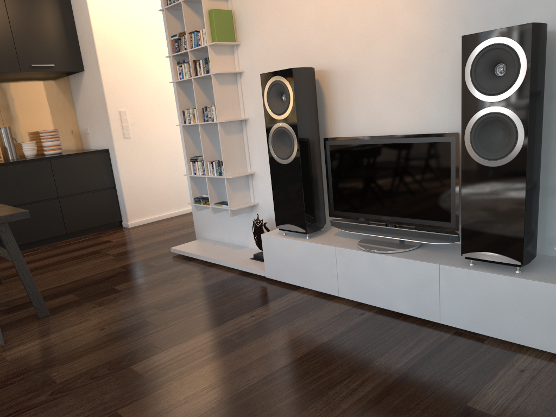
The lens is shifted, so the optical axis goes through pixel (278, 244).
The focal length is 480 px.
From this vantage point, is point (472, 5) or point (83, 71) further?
point (83, 71)

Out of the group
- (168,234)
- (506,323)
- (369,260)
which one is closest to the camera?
(506,323)

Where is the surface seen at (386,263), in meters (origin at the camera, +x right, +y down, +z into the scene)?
(0.57, 0.10, 2.51)

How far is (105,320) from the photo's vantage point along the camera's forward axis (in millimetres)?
2890

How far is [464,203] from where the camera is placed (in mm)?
2152

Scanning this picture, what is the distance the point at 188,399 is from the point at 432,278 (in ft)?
4.16

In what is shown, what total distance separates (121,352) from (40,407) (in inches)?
19.2

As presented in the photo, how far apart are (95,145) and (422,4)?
13.9ft

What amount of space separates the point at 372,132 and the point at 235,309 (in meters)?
1.31

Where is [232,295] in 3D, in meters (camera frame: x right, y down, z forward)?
(-0.29, 0.33, 3.08)

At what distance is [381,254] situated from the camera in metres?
2.52

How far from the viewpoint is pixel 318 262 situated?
2.87 m

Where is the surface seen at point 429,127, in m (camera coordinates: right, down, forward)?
(0.80, -0.62, 2.53)

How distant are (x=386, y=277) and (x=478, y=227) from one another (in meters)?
0.57

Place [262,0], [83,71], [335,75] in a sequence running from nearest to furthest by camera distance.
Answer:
[335,75] → [262,0] → [83,71]

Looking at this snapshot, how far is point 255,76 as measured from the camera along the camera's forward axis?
132 inches

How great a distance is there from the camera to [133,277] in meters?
3.64

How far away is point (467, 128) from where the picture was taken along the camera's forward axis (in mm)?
2057

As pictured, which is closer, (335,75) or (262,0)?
(335,75)

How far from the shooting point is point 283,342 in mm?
2386

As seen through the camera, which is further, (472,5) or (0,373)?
(0,373)

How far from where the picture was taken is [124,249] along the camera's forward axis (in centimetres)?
451

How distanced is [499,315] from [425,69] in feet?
4.19
